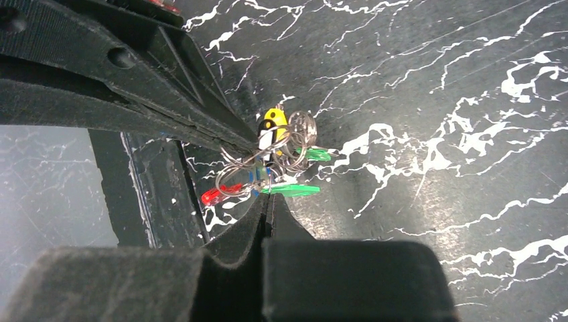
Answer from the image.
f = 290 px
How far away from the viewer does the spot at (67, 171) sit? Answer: The spot at (67, 171) sits about 15.0 in away.
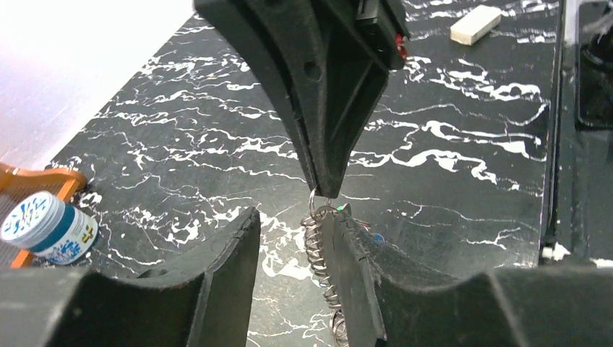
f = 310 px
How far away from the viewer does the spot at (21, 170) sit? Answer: The spot at (21, 170) sits about 18.0 in away.
